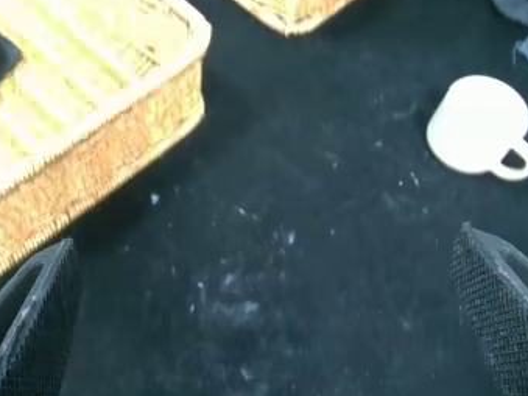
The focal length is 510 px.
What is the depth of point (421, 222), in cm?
33.1
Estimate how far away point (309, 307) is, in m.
0.30
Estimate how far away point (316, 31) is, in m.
0.40
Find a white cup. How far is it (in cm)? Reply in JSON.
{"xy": [478, 123], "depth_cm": 32.6}
